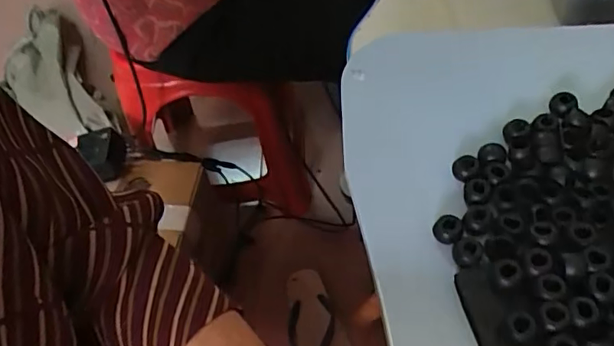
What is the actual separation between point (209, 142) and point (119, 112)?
213 millimetres

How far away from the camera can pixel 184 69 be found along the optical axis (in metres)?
0.792

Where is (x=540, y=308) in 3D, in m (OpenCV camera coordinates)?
(0.121, 0.071, 0.281)

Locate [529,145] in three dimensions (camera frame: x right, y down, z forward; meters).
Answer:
(0.139, -0.017, 0.336)

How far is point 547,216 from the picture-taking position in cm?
31.5

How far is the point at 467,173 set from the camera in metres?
0.340

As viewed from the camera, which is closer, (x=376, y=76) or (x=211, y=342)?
(x=211, y=342)

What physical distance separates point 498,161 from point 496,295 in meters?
0.089

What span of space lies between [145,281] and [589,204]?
0.264 m

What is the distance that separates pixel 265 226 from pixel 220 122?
28.5cm

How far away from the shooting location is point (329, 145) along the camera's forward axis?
3.760 ft

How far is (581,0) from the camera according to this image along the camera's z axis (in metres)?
0.476

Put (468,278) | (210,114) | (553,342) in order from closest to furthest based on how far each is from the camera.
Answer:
(553,342) → (468,278) → (210,114)

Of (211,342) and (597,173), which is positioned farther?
(597,173)

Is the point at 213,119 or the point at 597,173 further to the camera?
the point at 213,119

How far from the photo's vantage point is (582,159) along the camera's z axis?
1.085 ft

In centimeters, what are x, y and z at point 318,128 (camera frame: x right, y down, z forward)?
(2.5, -9.2, 112.2)

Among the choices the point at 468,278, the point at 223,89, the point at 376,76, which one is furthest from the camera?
the point at 223,89

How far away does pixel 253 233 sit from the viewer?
1097 mm

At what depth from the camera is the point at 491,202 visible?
12.79 inches

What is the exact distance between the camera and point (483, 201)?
0.326 metres

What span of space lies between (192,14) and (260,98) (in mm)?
156

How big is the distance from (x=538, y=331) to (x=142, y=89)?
725mm
